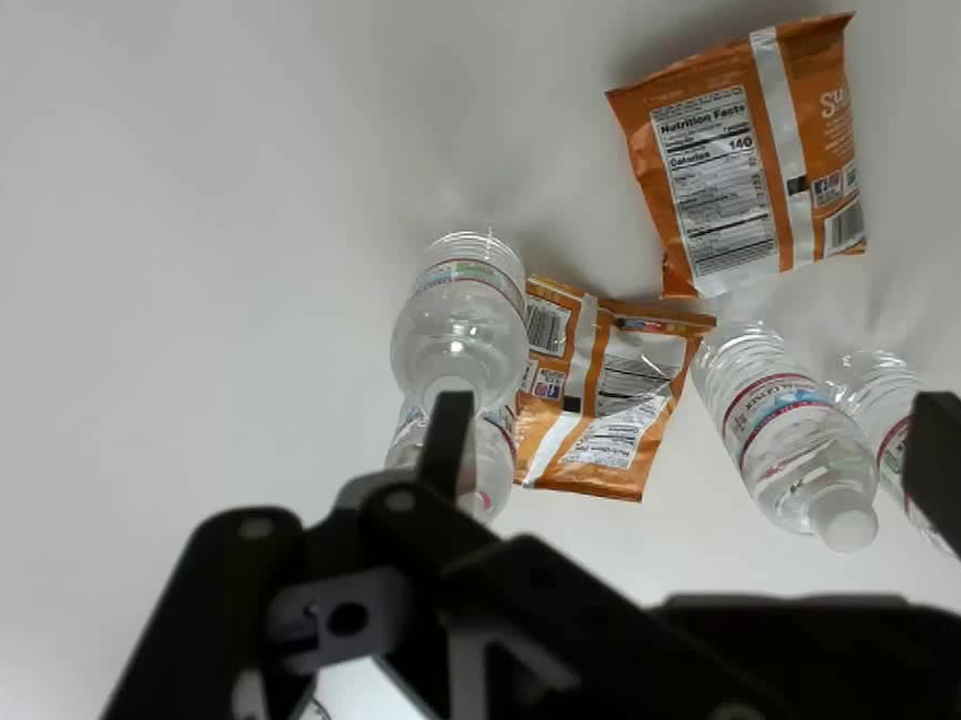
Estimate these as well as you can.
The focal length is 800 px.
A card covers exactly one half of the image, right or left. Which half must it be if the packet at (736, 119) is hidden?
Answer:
right
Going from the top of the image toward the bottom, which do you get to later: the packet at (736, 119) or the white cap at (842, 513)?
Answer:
the white cap
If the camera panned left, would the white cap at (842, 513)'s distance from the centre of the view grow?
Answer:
yes
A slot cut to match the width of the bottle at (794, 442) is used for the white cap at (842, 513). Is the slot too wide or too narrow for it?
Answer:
too wide
